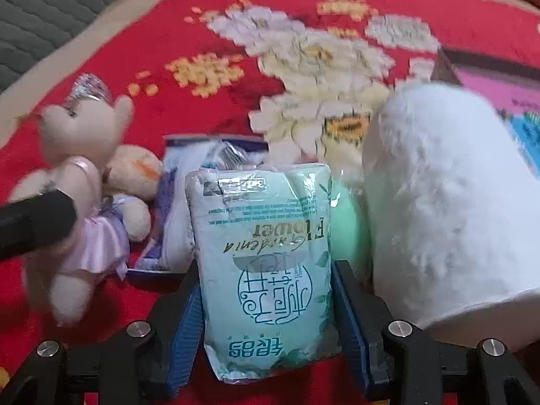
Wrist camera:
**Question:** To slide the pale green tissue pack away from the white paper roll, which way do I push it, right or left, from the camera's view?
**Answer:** left

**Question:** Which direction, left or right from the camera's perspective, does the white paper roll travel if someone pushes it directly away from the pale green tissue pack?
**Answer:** right

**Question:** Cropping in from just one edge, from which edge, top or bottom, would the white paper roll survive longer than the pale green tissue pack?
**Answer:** bottom

